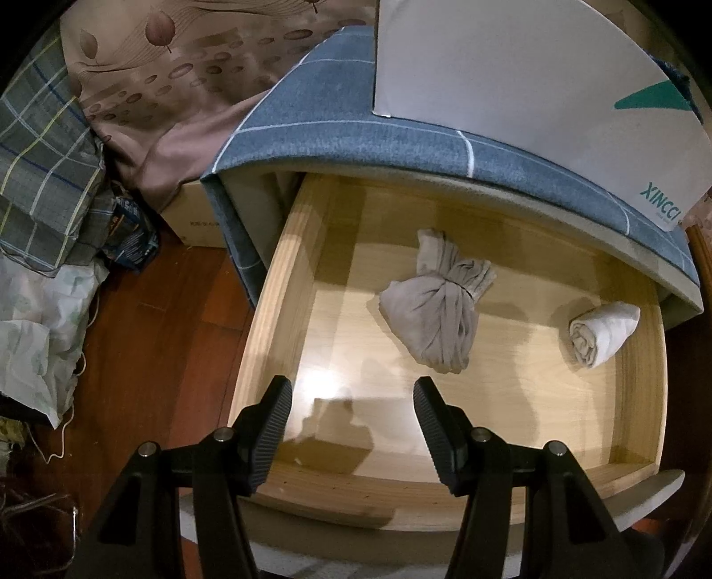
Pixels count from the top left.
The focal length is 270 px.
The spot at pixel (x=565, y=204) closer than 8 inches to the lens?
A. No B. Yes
B
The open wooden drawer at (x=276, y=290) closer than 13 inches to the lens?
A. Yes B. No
A
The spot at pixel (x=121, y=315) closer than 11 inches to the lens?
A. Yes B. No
B
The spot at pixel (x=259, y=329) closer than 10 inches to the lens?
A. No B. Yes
B
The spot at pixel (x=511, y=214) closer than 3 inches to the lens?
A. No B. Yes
A
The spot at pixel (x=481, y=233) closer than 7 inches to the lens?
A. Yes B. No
B
